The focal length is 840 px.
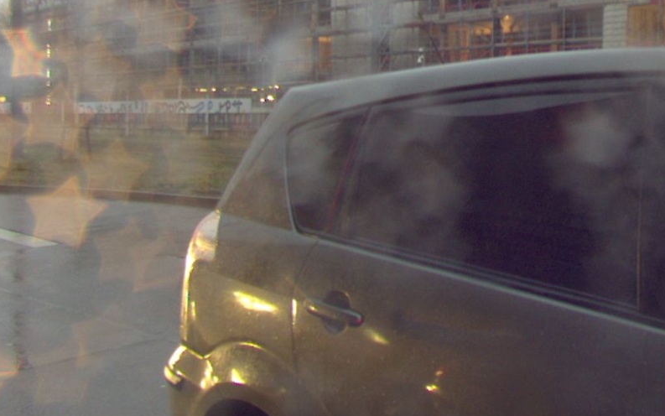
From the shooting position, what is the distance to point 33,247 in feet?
31.6

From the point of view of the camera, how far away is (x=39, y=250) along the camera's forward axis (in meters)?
9.66

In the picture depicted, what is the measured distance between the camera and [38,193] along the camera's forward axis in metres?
15.1

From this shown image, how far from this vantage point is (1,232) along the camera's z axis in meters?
10.9

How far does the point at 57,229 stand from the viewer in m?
10.9

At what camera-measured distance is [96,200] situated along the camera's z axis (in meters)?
14.1
